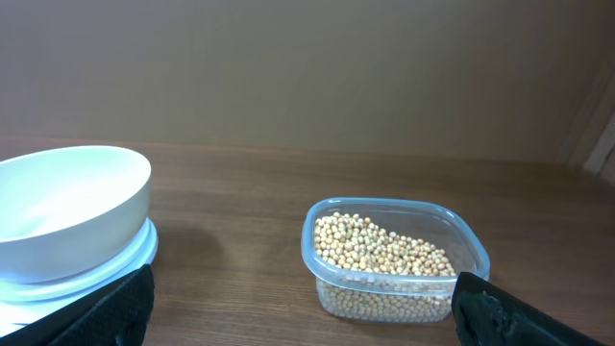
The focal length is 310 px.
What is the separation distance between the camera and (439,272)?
0.30m

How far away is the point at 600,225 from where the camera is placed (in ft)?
1.46

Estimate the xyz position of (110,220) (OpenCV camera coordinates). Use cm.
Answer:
(-16.1, 4.0, 25.7)

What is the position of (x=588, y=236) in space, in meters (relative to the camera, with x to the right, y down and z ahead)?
(0.385, 0.087, 0.417)

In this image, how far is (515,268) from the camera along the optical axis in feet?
1.17

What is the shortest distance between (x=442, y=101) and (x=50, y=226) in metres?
0.61

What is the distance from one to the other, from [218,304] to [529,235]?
0.40m

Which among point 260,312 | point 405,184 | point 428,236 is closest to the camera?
point 260,312

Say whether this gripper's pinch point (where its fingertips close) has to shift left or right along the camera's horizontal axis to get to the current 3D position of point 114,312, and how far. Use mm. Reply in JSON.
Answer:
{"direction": "left", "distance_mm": 46}

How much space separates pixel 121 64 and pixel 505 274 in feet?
2.21

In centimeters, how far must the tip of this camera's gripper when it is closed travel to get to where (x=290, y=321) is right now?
21.6

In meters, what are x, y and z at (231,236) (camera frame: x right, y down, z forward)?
(-0.090, 0.080, 0.385)

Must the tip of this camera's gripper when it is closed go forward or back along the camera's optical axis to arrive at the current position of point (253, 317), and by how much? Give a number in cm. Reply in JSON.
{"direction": "forward", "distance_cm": 19.2}

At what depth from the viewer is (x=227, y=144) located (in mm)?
630

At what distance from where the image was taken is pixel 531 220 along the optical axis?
1.462ft

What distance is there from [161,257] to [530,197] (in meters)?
0.56

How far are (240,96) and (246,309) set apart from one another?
40.2 centimetres

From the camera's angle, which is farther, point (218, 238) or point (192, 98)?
point (192, 98)

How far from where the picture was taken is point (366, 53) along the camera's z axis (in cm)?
54.2

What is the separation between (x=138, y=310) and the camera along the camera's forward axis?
86 millimetres

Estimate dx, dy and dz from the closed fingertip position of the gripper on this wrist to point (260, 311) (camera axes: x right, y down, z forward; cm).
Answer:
(-4.1, 9.6, 19.7)

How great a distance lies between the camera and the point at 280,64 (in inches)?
21.83

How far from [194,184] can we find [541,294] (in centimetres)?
46.8

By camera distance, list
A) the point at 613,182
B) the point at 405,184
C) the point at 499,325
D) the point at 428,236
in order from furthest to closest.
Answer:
the point at 613,182 → the point at 405,184 → the point at 428,236 → the point at 499,325

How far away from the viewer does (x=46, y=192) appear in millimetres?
337

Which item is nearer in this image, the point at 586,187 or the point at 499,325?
the point at 499,325

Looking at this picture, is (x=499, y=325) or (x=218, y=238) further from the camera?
(x=218, y=238)
